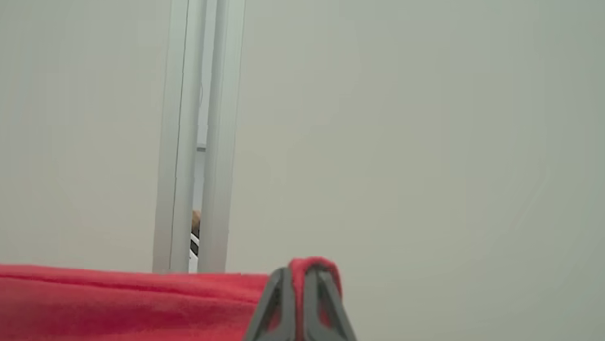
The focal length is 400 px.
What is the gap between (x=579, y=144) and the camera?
415 millimetres

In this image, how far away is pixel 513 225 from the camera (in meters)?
0.404

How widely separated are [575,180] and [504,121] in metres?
0.091

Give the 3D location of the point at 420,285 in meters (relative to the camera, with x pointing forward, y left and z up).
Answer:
(0.397, -0.118, -0.115)

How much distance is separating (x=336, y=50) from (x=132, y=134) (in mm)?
228

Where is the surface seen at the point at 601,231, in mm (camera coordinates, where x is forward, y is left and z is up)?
(400, -297, -60)

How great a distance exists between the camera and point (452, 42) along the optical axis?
43.7 centimetres

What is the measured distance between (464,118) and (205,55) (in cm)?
27.2

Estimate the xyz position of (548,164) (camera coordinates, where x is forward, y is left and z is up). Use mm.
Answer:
(413, -244, 5)

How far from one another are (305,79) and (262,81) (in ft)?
0.145

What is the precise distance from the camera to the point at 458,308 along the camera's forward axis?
0.391 metres

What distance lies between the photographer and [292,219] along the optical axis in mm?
414

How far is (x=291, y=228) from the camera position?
0.412m

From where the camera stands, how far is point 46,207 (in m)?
0.418

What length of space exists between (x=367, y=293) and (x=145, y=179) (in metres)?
0.258

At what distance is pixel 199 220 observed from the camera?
421 mm

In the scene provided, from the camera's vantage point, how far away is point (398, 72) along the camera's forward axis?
1.425ft

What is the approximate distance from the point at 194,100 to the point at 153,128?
52 mm
